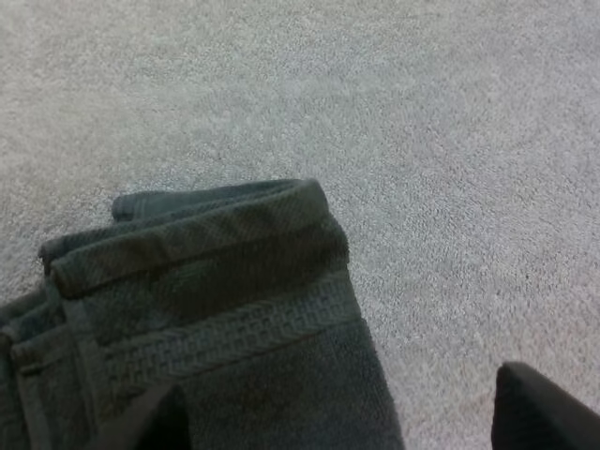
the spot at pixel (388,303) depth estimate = 29.5 cm
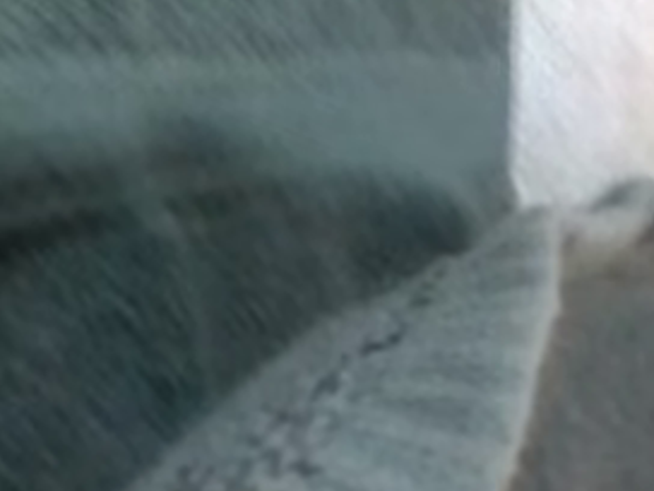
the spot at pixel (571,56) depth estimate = 35.4 cm
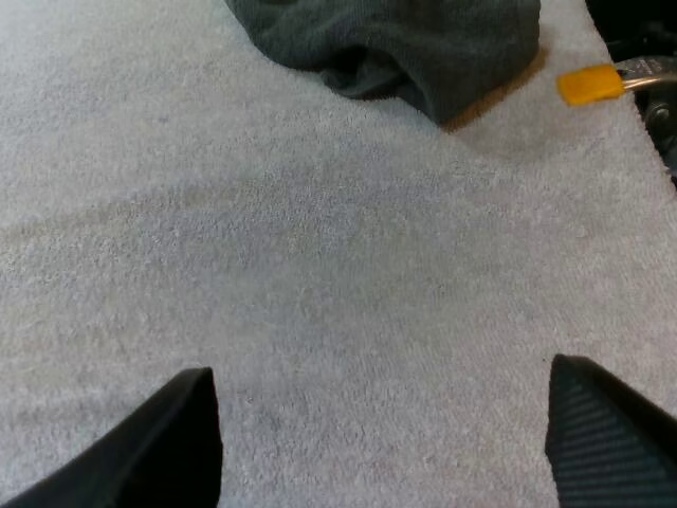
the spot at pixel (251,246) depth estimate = 36.5 cm
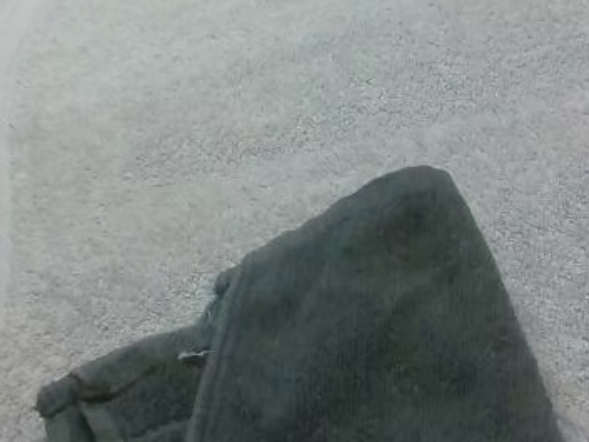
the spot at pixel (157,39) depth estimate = 45.4 cm
